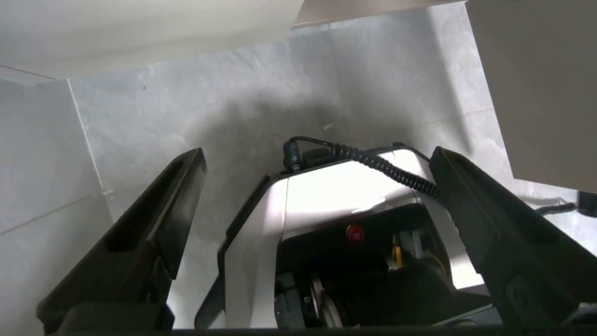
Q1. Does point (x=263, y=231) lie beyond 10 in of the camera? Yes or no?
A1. yes

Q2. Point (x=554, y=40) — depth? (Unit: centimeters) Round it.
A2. Roughly 46 cm.

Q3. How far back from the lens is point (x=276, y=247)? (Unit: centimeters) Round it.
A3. The camera is 49 cm from point (x=276, y=247).

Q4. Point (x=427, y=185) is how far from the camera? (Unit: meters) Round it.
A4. 0.48 m.

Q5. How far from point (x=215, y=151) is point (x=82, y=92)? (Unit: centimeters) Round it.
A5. Straight line: 28 cm.

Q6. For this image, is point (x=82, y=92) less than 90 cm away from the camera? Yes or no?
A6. yes

